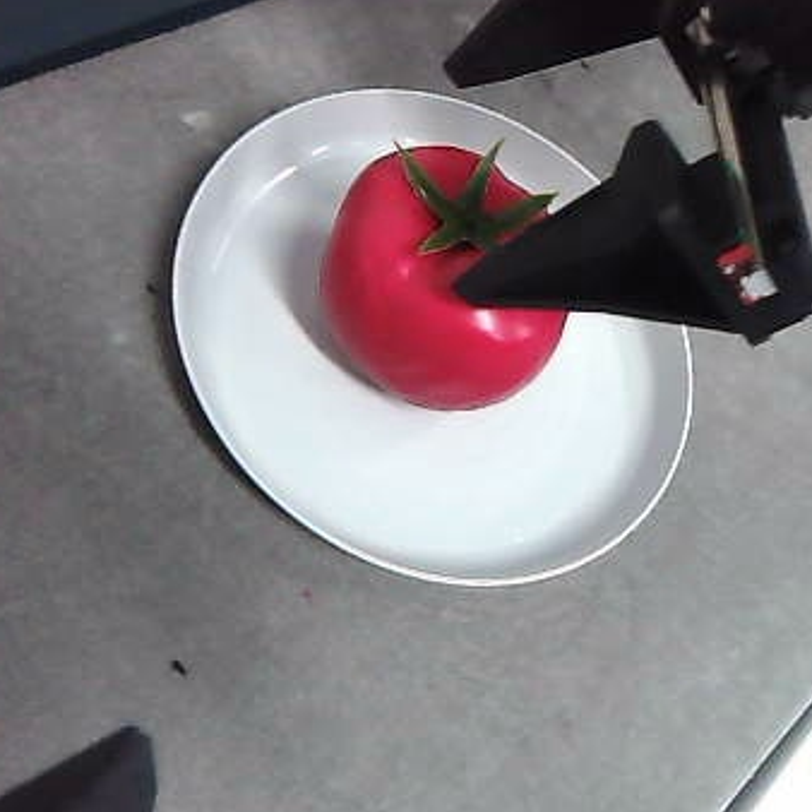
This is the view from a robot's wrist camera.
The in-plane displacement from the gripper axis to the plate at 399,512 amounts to 5.4 centimeters to the left and 6.3 centimeters down.
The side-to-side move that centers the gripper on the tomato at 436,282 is 3.9 centimeters to the left.
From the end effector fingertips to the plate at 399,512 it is 24.5 centimeters.
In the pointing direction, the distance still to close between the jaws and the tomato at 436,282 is 22.4 centimeters.
